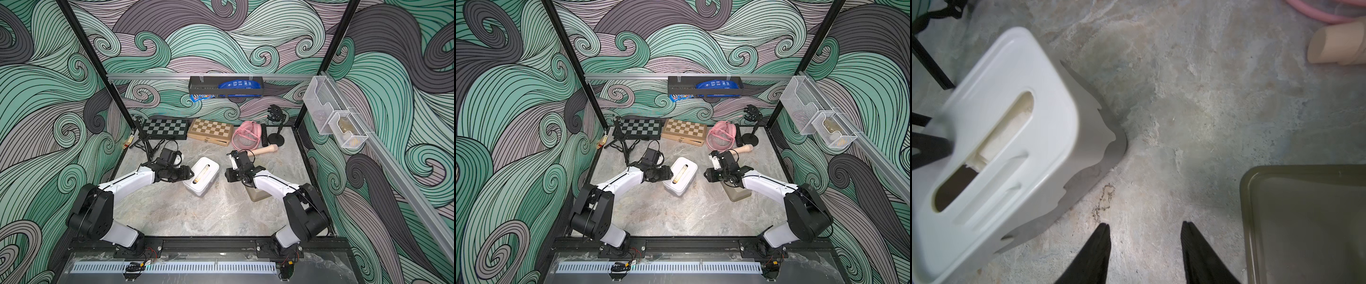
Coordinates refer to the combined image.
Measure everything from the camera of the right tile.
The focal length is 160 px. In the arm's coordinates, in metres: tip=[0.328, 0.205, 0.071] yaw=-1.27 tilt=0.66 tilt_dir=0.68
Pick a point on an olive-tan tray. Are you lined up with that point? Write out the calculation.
Olive-tan tray: at (1305, 221)
Spot straight below the gripper: (1162, 204)
Gap right in the image ~ 0.111 m
Gap up in the image ~ -0.003 m
Image right, in the arm's axes = (cos(yaw), sin(yaw)) = (cos(-1.27), sin(-1.27)) = (0.296, -0.955)
Image up, in the arm's axes = (-sin(yaw), cos(yaw)) = (0.955, 0.296)
Move = gap right * image right + gap up * image up = 0.111 * (0.296, -0.955) + (-0.003) * (0.955, 0.296) = (0.030, -0.107) m
Goal = tip + move = (0.328, 0.205) + (0.030, -0.107) = (0.358, 0.098) m
Length of the move = sqrt(0.030**2 + (-0.107)**2) = 0.111 m
Lined up (within 0.02 m)? 0.111 >= 0.02, so no
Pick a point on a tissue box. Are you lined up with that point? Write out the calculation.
Tissue box: at (1049, 137)
Spot straight below the gripper: (1162, 204)
Gap right in the image ~ -0.058 m
Gap up in the image ~ 0.053 m
Image right, in the arm's axes = (cos(yaw), sin(yaw)) = (cos(-1.27), sin(-1.27)) = (0.296, -0.955)
Image up, in the arm's axes = (-sin(yaw), cos(yaw)) = (0.955, 0.296)
Move = gap right * image right + gap up * image up = -0.058 * (0.296, -0.955) + 0.053 * (0.955, 0.296) = (0.033, 0.071) m
Goal = tip + move = (0.328, 0.205) + (0.033, 0.071) = (0.361, 0.276) m
Length of the move = sqrt(0.033**2 + 0.071**2) = 0.078 m
Lined up (within 0.02 m)? 0.078 >= 0.02, so no
